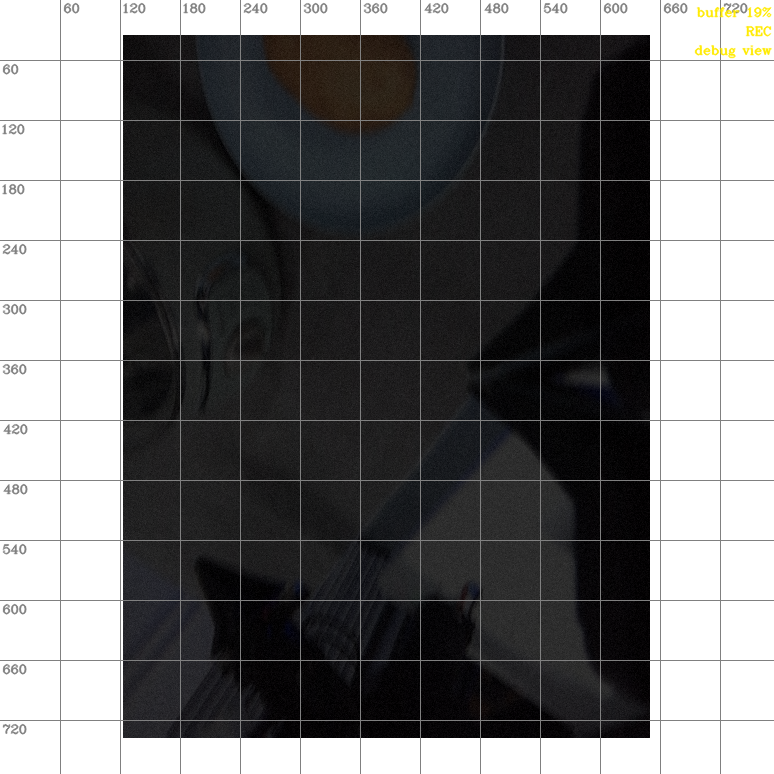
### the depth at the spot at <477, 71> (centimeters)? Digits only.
28.2

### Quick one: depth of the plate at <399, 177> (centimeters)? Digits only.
33.0

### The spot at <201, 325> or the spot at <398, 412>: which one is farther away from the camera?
spot at <398, 412>

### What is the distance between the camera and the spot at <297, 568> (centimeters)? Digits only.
61.4

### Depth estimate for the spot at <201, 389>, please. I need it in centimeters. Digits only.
34.3

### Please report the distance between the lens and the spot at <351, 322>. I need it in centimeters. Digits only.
40.8

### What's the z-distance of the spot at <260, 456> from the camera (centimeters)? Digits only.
53.5

